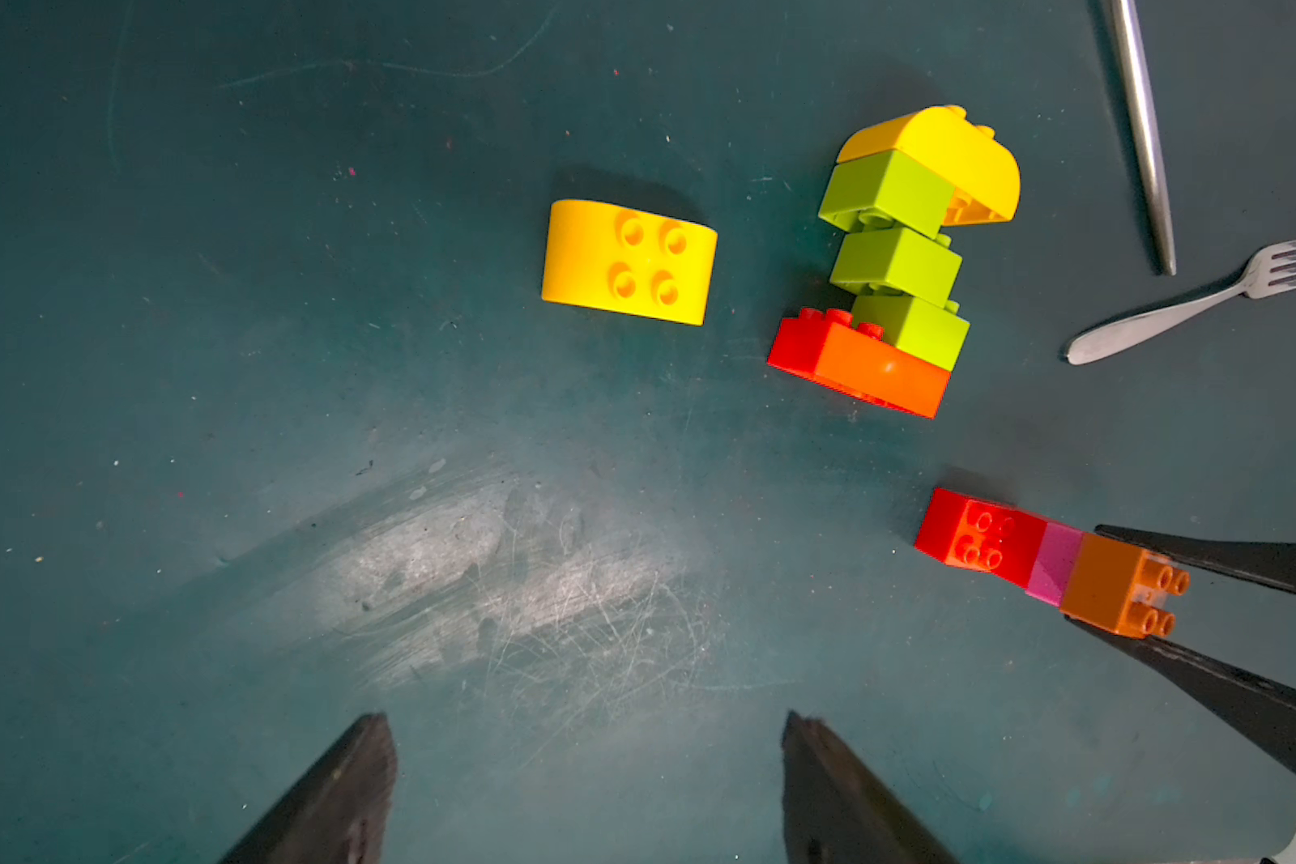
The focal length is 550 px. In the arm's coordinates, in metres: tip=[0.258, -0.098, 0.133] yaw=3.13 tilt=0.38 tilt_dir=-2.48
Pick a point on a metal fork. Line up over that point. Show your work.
Metal fork: at (1222, 300)
Spot straight below the gripper: (496, 505)
Gap right in the image ≈ 0.400 m
Gap up in the image ≈ 0.073 m
Image right, in the arm's axes = (cos(yaw), sin(yaw)) = (cos(3.13), sin(3.13)) = (-1.000, 0.012)
Image up, in the arm's axes = (-sin(yaw), cos(yaw)) = (-0.012, -1.000)
Move = gap right × image right + gap up × image up = 0.400 × (-1.000, 0.012) + 0.073 × (-0.012, -1.000) = (-0.401, -0.068) m
New position = tip + move = (0.258, -0.098) + (-0.401, -0.068) = (-0.143, -0.166) m
Distance to move = √((-0.401)² + (-0.068)²) = 0.407 m
Already lined up (within 0.02 m)? 0.407 ≥ 0.02, so no
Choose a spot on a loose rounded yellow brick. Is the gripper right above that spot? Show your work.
Loose rounded yellow brick: at (627, 259)
Spot straight below the gripper: (496, 505)
Gap right in the image ≈ 0.044 m
Gap up in the image ≈ 0.085 m
Image right, in the arm's axes = (cos(yaw), sin(yaw)) = (cos(3.13), sin(3.13)) = (-1.000, 0.012)
Image up, in the arm's axes = (-sin(yaw), cos(yaw)) = (-0.012, -1.000)
Move = gap right × image right + gap up × image up = 0.044 × (-1.000, 0.012) + 0.085 × (-0.012, -1.000) = (-0.045, -0.084) m
New position = tip + move = (0.258, -0.098) + (-0.045, -0.084) = (0.213, -0.182) m
Distance to move = √((-0.045)² + (-0.084)²) = 0.095 m
Lined up (within 0.02 m)? 0.095 ≥ 0.02, so no
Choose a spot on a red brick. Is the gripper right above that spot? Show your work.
Red brick: at (975, 534)
Spot straight below the gripper: (496, 505)
Gap right in the image ≈ 0.229 m
Gap up in the image ≈ -0.032 m
Image right, in the arm's axes = (cos(yaw), sin(yaw)) = (cos(3.13), sin(3.13)) = (-1.000, 0.012)
Image up, in the arm's axes = (-sin(yaw), cos(yaw)) = (-0.012, -1.000)
Move = gap right × image right + gap up × image up = 0.229 × (-1.000, 0.012) + (-0.032) × (-0.012, -1.000) = (-0.229, 0.035) m
New position = tip + move = (0.258, -0.098) + (-0.229, 0.035) = (0.029, -0.063) m
Distance to move = √((-0.229)² + 0.035²) = 0.232 m
Lined up (within 0.02 m)? 0.232 ≥ 0.02, so no
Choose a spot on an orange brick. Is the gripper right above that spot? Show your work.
Orange brick: at (1121, 591)
Spot straight below the gripper: (496, 505)
Gap right in the image ≈ 0.230 m
Gap up in the image ≈ -0.031 m
Image right, in the arm's axes = (cos(yaw), sin(yaw)) = (cos(3.13), sin(3.13)) = (-1.000, 0.012)
Image up, in the arm's axes = (-sin(yaw), cos(yaw)) = (-0.012, -1.000)
Move = gap right × image right + gap up × image up = 0.230 × (-1.000, 0.012) + (-0.031) × (-0.012, -1.000) = (-0.230, 0.034) m
New position = tip + move = (0.258, -0.098) + (-0.230, 0.034) = (0.028, -0.064) m
Distance to move = √((-0.230)² + 0.034²) = 0.232 m
Lined up (within 0.02 m)? 0.232 ≥ 0.02, so no
